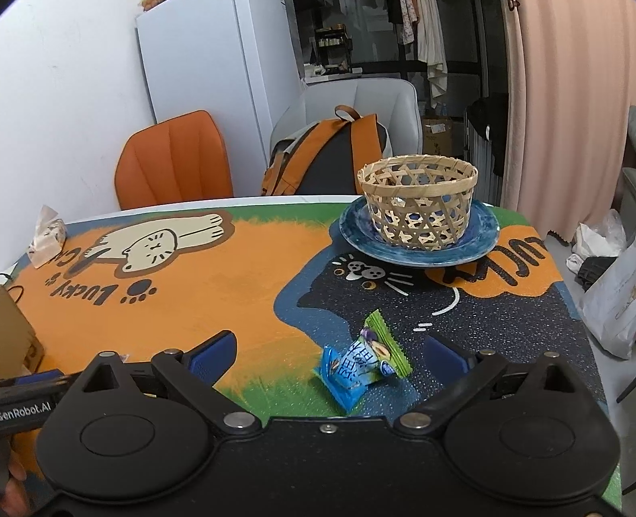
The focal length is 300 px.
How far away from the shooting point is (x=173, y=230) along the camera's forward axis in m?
0.434

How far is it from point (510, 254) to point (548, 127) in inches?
50.23

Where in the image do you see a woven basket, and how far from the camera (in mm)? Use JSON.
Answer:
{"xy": [418, 200], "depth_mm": 222}

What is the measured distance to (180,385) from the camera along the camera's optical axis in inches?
2.68

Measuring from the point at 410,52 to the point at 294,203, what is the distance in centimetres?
283.7

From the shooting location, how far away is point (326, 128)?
72.2cm

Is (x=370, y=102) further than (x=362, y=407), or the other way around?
(x=370, y=102)

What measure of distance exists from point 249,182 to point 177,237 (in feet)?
2.543

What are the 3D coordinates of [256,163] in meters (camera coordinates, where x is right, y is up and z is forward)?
(-0.232, 0.358, 1.081)

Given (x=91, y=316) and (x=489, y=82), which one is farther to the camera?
(x=489, y=82)

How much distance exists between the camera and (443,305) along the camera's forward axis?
0.226 metres

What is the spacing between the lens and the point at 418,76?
2.478 m

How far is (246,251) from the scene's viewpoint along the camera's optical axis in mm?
343

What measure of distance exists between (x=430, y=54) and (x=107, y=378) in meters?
2.454

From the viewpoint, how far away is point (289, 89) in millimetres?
1138

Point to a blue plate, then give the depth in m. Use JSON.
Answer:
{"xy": [486, 238], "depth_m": 0.242}

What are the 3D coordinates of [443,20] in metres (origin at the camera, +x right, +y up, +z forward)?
(1.161, 2.258, 1.985)

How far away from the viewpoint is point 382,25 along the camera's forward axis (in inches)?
89.58

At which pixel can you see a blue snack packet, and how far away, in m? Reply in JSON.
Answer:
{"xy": [346, 374], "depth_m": 0.166}

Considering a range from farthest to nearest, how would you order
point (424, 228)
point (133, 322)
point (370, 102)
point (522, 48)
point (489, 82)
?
point (489, 82)
point (522, 48)
point (370, 102)
point (133, 322)
point (424, 228)
